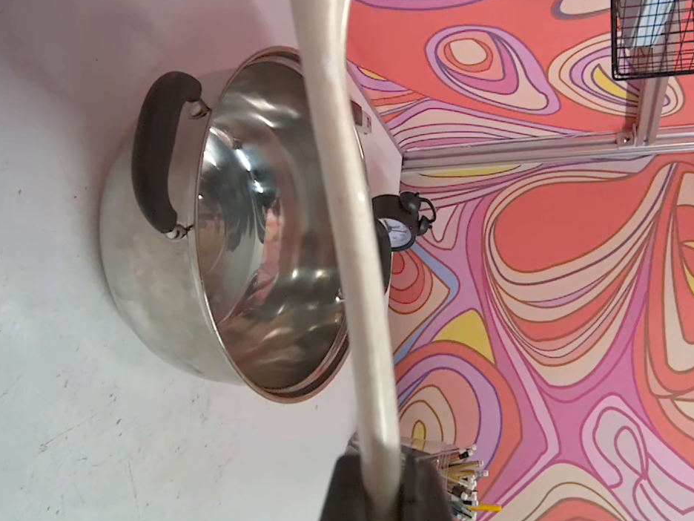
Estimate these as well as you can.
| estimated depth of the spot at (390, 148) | 90.8 cm |
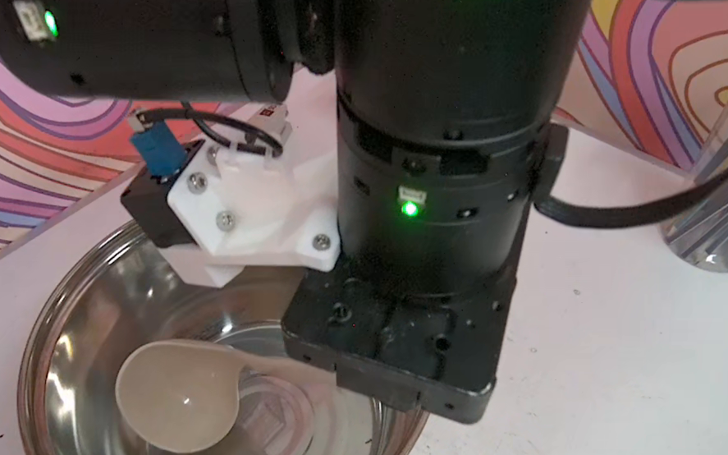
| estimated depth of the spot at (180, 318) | 42.7 cm |
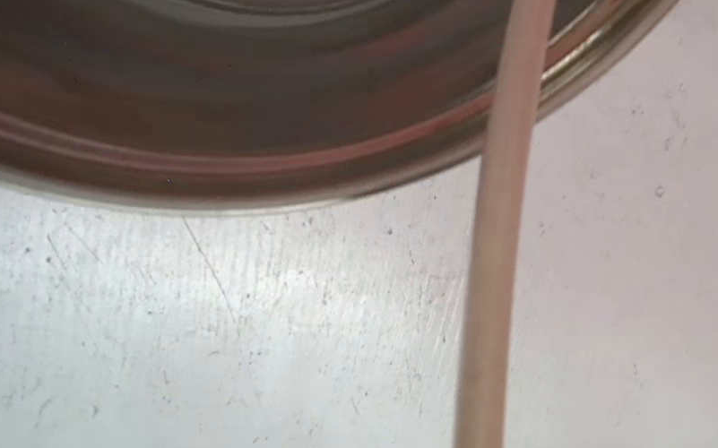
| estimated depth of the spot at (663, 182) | 25.6 cm |
